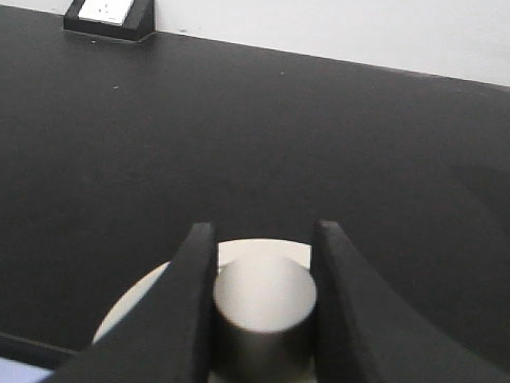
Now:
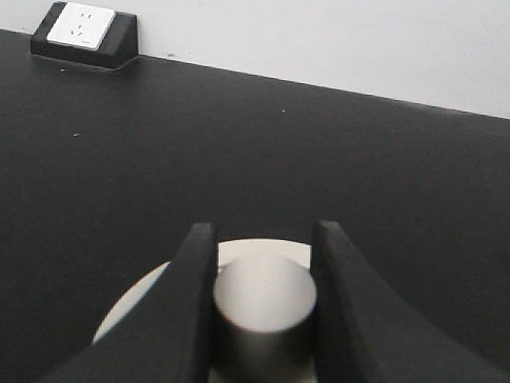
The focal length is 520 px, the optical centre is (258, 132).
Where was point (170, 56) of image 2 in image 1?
[183, 31]
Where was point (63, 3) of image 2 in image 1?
out of view
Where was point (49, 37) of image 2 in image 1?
[80, 14]
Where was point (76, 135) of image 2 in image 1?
[115, 88]
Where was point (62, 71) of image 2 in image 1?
[93, 42]
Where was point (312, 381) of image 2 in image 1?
moved
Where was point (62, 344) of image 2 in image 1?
[134, 212]
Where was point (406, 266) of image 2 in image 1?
[379, 173]
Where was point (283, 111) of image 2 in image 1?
[281, 73]
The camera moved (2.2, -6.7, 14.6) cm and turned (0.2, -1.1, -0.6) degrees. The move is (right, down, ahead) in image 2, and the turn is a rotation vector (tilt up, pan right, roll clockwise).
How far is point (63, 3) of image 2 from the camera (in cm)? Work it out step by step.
In image 1: out of view, so can't triangulate
Depth ≈ 86.9 cm
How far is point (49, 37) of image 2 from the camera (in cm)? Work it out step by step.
In image 1: (80, 14)
Lens distortion: small
Corrected for the turn = (80, 14) rotated by (-0.2, 1.1, 0.6) degrees = (92, 15)
Shift in x = 92 - 49 = 43 px
Pixels from centre = 92 - 258 = -166 px
Depth = (focal length * move right - pixels from centre * move ahead) / shift = (520 * 2.2 - (-166) * 14.6) / 43 = (1144 - (-2423.6)) / 43 = 3567.6 / 43 = 83.0 cm
